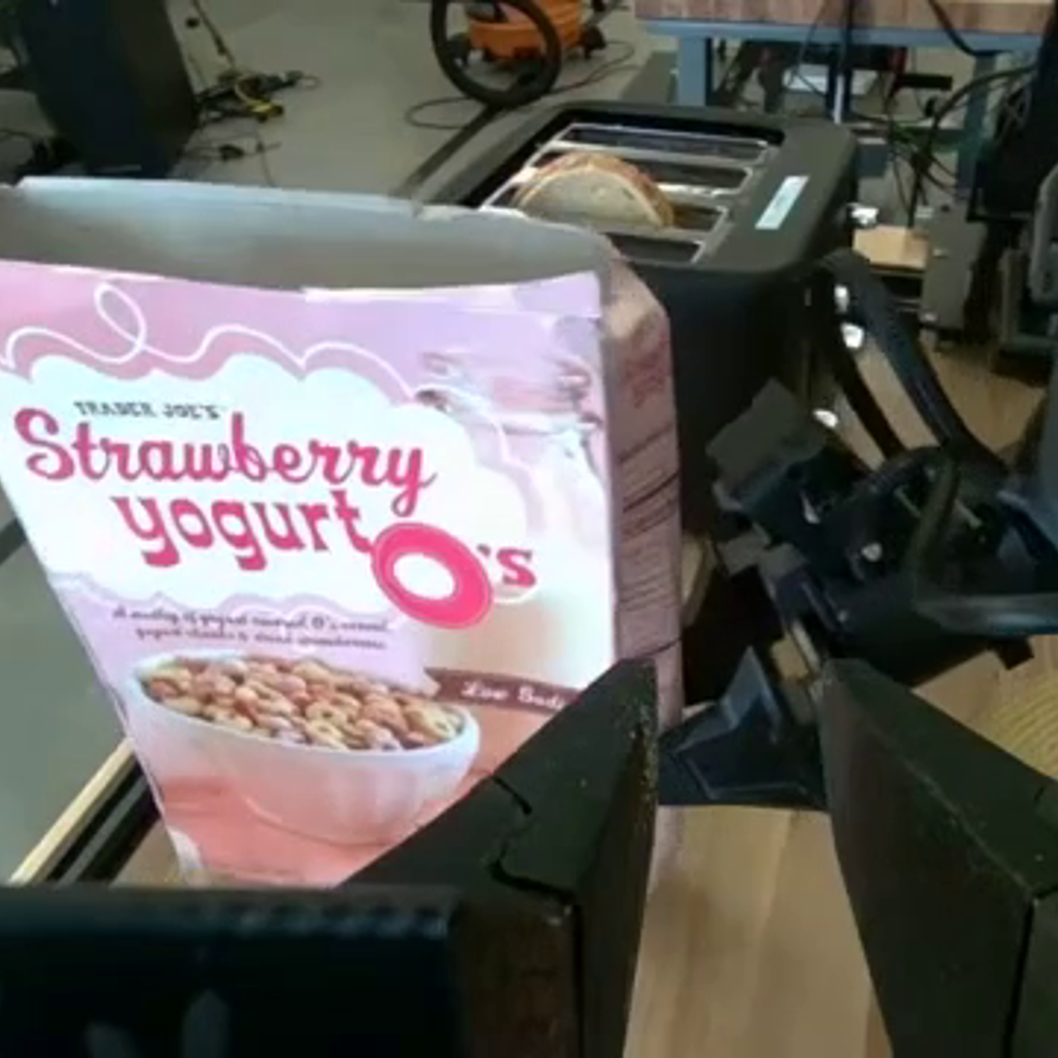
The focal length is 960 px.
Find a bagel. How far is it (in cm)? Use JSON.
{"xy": [595, 183], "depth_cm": 53.1}
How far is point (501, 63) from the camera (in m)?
3.696
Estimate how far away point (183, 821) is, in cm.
39.0
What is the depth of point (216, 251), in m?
0.248
